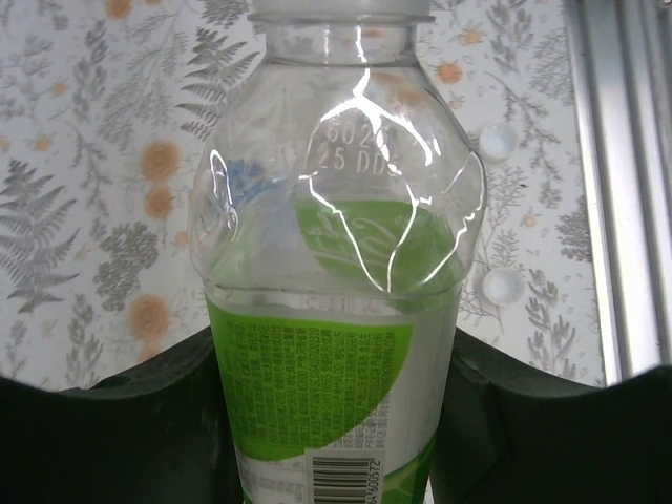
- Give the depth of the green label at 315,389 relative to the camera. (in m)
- 0.078 metres
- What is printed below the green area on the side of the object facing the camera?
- A barcode is below the green area.
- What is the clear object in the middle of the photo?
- It is a clear plastic bottle.
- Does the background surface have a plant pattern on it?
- Yes, it has a pattern of leaves and flowers.
